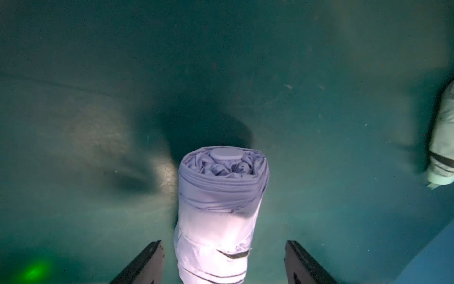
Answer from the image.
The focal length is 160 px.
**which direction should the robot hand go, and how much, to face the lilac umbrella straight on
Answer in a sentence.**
Move the gripper 0.1 inches left and 0.7 inches up.

